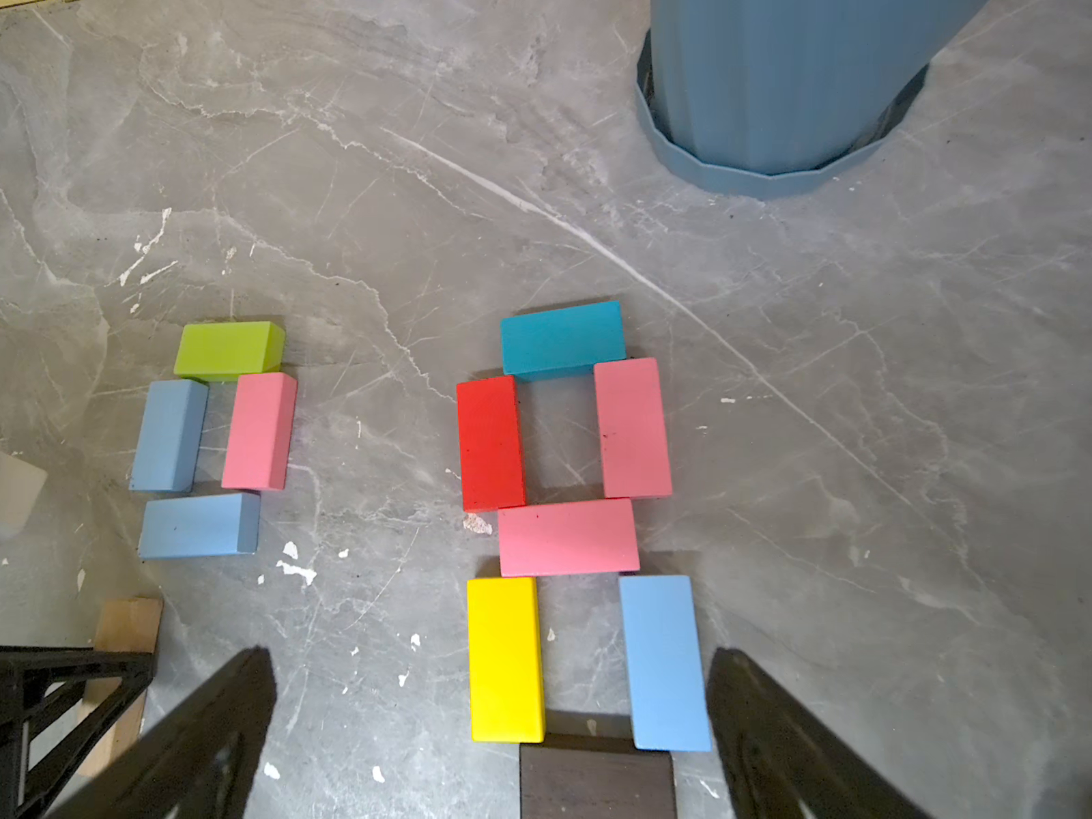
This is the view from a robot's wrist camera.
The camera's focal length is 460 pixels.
[request] If the camera swivels sideways, in which direction, left or right, does the lime green block at x=227, y=351 get centred before it is lost?
[reply] Left
[request] With image rows numbered from the top starting at zero, is the row number of the lime green block at x=227, y=351 larger than that of the pink crossbar block at x=559, y=538?
[reply] No
[request] To drag a cursor across this photo from the pink side block at x=627, y=388 to the lime green block at x=227, y=351, which way would you move the mouse, left or right?
[reply] Left
[request] Were the two exactly the same model, which would appear bigger in this gripper's view, the sky blue side block at x=664, y=663 or the lime green block at x=227, y=351?
[reply] The sky blue side block
